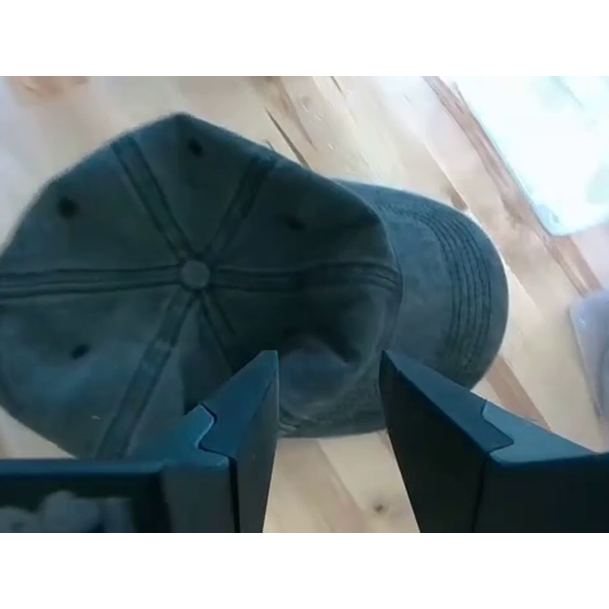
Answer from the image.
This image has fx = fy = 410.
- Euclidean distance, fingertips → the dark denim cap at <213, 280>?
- About 113 mm.
